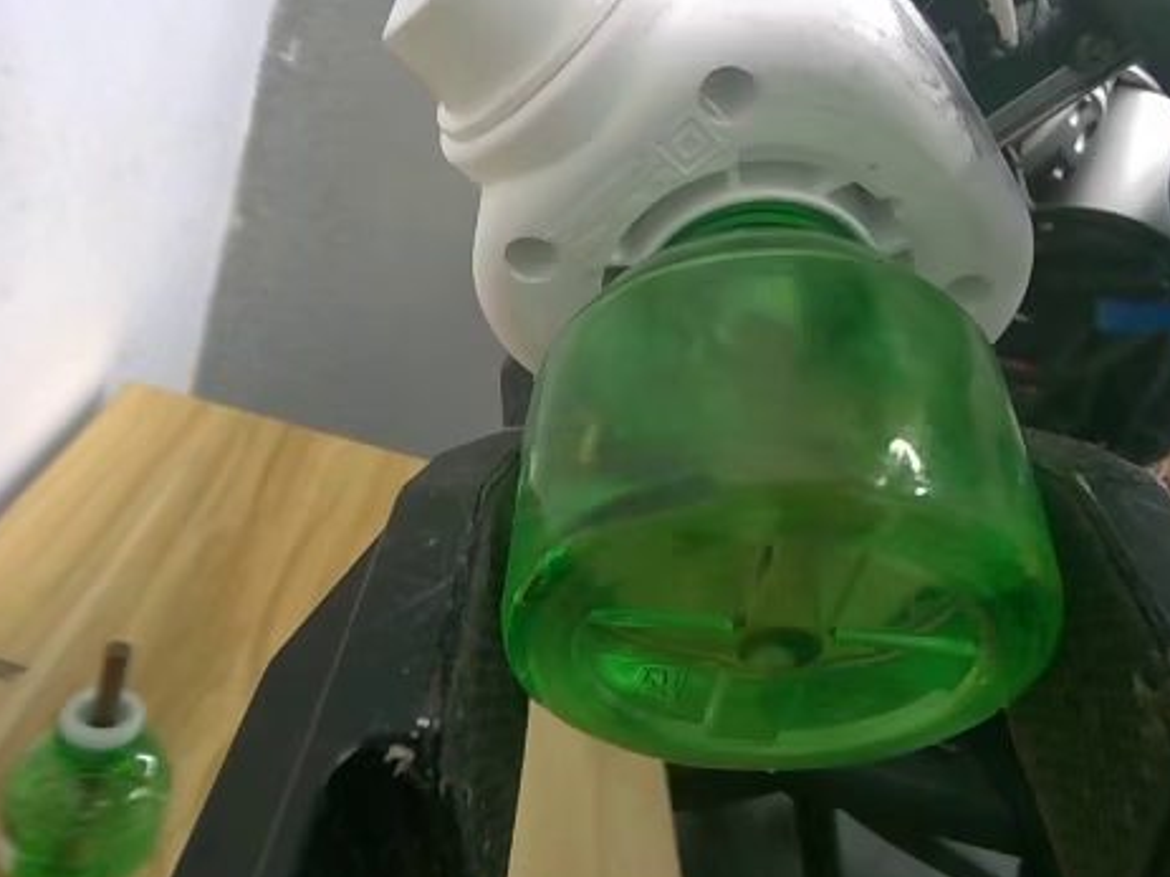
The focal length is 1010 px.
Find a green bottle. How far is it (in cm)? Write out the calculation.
Pixel: (74, 789)
Endpoints: (42, 741), (161, 830)
Apparent size = sqrt((161 - 42)^2 + (830 - 741)^2) = 149 px
Physical size: about 4.4 cm
Distance = focal length * physical size / apparent size = 1010 * 4.4 / 149 = 29.8 cm
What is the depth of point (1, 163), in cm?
37.5
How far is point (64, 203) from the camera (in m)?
0.440
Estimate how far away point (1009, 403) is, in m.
0.082
